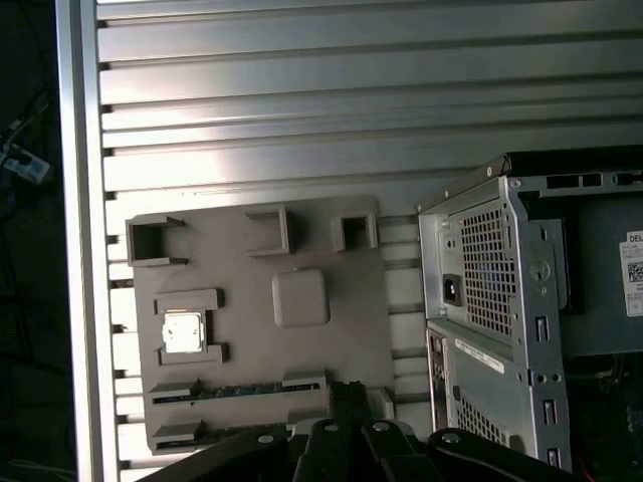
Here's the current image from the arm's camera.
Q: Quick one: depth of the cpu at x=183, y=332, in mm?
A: 332 millimeters
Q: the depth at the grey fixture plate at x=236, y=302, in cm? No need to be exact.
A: 35 centimeters
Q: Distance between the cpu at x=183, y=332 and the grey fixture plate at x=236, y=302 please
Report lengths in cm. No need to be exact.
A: 5 centimeters
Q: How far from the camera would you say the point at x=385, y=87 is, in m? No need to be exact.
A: 0.36 meters
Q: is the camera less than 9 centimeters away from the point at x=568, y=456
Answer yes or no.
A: no
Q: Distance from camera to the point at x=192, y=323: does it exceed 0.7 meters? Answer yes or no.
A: no
